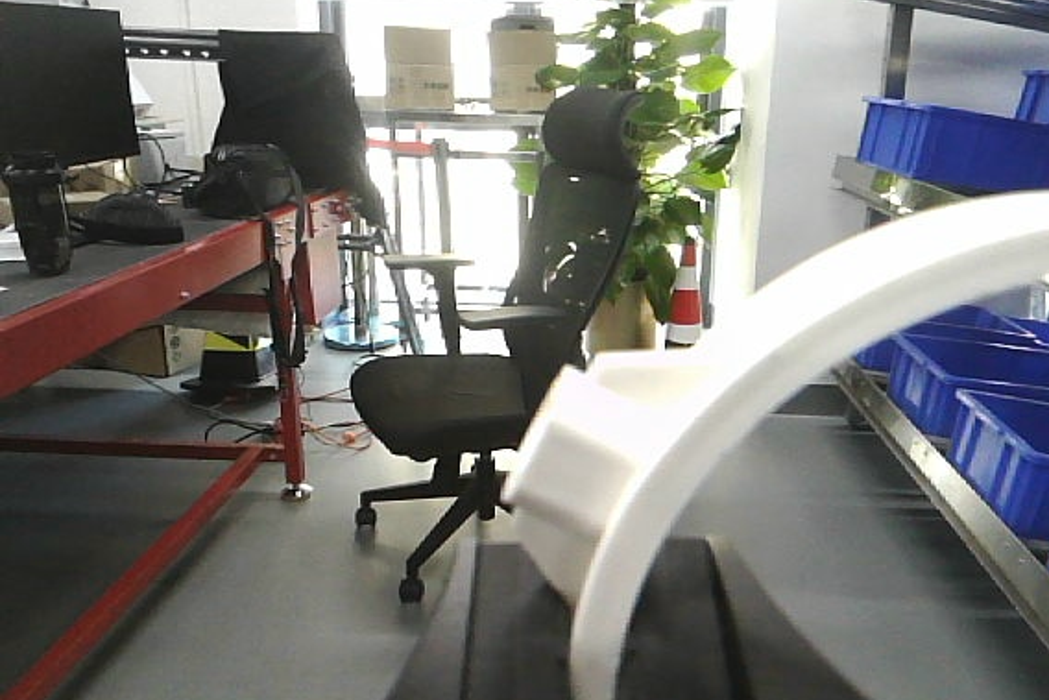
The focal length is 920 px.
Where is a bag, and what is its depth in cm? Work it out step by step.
Position in the image: (248, 180)
Edges: (198, 181), (298, 181)
Apparent size = 298 - 198 = 100 px
Real size ~ 25.4 cm
Distance = focal length * real size / apparent size = 920 * 25.4 / 100 = 233.7 cm
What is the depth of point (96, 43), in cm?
188.0
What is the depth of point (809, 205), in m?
2.797
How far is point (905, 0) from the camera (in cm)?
244.9
